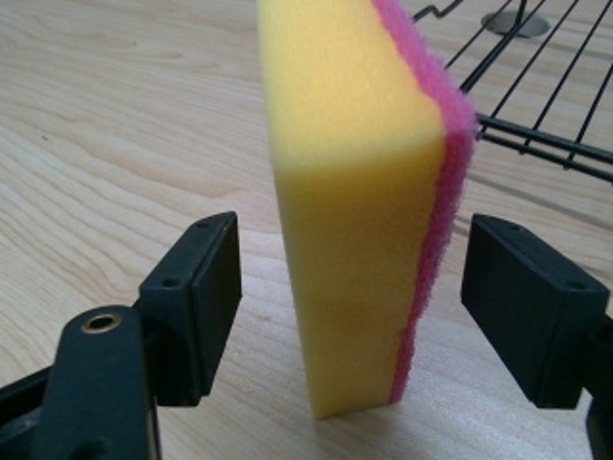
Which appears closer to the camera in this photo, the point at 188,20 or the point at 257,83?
the point at 257,83

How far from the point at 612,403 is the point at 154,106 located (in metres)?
0.277

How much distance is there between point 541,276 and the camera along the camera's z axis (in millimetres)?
74

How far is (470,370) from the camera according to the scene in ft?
0.467

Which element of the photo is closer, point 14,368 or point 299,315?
point 299,315

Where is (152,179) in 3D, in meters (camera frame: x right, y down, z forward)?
(-0.082, -0.027, 0.225)

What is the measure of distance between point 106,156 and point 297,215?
0.214 meters

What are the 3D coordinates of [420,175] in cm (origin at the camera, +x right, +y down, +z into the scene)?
(1.6, -0.8, 6.0)

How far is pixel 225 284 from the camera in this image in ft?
0.293

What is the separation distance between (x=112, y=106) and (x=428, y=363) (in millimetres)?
252

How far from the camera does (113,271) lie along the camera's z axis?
0.609 ft

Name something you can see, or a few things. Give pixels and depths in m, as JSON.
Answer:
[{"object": "sponge", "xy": [355, 192], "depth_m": 0.062}]

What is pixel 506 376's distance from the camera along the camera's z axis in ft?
0.459

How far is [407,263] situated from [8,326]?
6.76 inches

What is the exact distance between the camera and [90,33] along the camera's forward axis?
1.177 feet

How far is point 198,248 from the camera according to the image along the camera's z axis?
3.29 inches

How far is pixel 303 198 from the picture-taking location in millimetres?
62

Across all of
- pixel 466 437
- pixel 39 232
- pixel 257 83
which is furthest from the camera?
pixel 257 83
